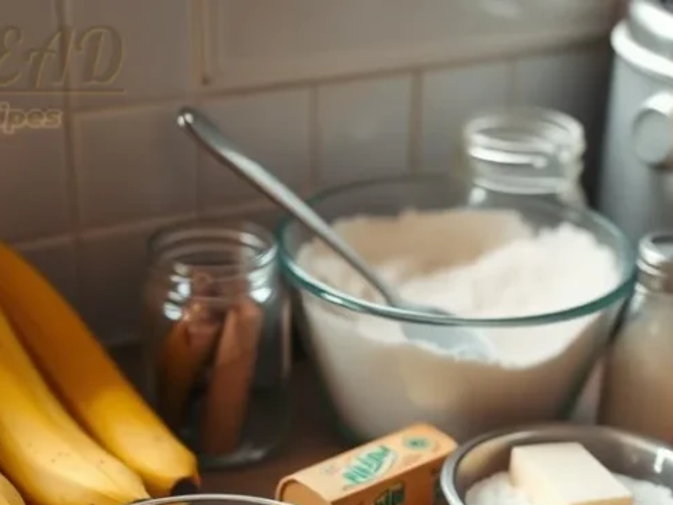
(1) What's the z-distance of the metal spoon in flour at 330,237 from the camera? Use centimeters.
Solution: The metal spoon in flour at 330,237 sits about 101.7 cm away.
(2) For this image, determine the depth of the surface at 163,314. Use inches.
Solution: Estimated at 39.3 in.
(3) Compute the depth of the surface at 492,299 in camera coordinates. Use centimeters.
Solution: Its depth is about 104.8 cm.
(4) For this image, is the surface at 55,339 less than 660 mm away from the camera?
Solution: no
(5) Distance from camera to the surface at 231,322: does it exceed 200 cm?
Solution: no
